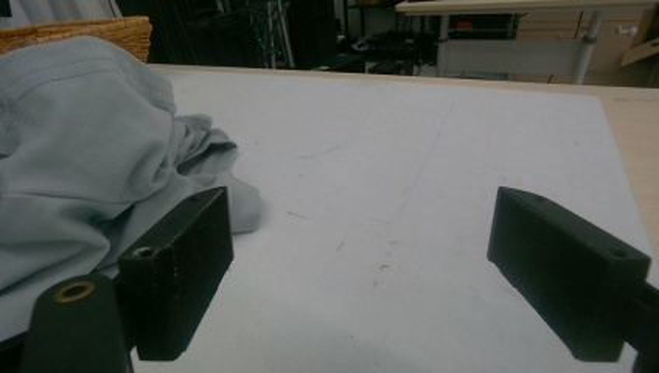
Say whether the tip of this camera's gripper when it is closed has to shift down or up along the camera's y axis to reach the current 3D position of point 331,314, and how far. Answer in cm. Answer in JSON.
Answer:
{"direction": "down", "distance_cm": 5.1}

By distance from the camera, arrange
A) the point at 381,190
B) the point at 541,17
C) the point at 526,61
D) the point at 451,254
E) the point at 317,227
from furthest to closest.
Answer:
the point at 541,17, the point at 526,61, the point at 381,190, the point at 317,227, the point at 451,254

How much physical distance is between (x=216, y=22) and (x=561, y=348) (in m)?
2.06

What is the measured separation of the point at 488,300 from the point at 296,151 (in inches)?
7.24

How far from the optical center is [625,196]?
0.20 meters

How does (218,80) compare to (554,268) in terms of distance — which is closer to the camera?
(554,268)

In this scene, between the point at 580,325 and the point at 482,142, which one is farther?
the point at 482,142

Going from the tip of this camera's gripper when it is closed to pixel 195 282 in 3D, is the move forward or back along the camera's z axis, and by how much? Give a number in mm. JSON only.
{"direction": "back", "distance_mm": 35}

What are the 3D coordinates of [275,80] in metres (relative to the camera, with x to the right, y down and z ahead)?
(-0.073, -0.146, 0.466)

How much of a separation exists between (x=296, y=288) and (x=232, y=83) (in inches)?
15.01

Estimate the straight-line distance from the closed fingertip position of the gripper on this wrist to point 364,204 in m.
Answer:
0.10

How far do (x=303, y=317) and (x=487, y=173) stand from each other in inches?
6.26

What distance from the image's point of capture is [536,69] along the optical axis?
4.913 ft

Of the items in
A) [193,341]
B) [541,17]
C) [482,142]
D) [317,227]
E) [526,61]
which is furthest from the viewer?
[541,17]

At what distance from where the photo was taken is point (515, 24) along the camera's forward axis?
2061 mm

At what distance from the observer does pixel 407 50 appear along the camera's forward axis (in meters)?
2.58

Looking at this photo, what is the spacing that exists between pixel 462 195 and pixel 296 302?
12.4 centimetres

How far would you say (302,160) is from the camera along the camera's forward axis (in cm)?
26.8

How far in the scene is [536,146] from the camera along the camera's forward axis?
25.5 centimetres

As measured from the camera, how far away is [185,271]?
2.86 inches

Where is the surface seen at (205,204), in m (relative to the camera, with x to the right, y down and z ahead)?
(-0.031, 0.005, 0.086)

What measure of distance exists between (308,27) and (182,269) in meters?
2.52

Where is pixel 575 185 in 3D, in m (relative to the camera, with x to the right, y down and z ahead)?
(0.155, 0.000, 0.211)

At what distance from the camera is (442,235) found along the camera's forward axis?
0.18 meters

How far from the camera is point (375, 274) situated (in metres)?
0.17

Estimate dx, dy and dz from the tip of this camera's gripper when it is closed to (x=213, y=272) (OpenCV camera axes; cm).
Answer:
(-3.9, 1.6, -2.4)

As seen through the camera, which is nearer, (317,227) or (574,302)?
(574,302)
